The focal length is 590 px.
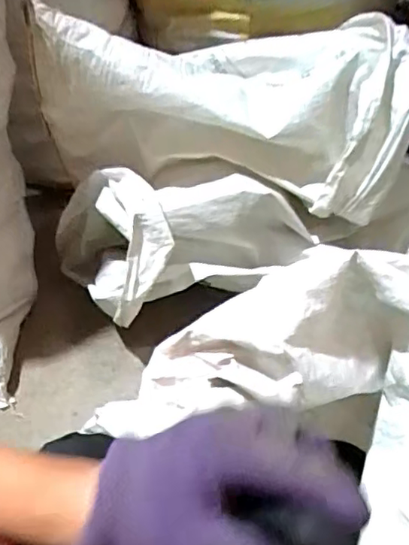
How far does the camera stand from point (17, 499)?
0.906 feet

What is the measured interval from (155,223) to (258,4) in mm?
548

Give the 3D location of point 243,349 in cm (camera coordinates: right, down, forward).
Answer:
(3.8, 7.4, 56.2)

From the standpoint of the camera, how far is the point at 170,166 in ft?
3.506

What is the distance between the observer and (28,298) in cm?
108.6

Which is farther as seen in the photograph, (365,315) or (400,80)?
(400,80)

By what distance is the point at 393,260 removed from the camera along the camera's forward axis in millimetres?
577

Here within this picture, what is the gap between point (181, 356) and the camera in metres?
0.572

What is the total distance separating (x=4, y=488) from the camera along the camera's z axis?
0.913 ft

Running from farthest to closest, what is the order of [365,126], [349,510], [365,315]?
[365,126] > [365,315] > [349,510]

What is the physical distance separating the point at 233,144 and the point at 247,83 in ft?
0.350

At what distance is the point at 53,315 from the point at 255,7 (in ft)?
2.254

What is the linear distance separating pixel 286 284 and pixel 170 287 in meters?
0.407

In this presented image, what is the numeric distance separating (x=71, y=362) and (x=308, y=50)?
2.140 ft

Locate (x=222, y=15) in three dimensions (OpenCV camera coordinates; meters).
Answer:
(0.032, -0.469, 1.132)

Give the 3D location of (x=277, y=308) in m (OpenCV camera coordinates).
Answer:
(0.069, 0.034, 0.557)

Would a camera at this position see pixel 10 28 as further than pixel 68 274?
No

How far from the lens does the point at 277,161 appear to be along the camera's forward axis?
40.21 inches

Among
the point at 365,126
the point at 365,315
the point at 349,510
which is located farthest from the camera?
the point at 365,126

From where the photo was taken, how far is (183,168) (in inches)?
41.82

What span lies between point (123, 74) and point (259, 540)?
0.778 m

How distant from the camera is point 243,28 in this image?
1.183 m

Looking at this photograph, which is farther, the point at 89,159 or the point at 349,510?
the point at 89,159
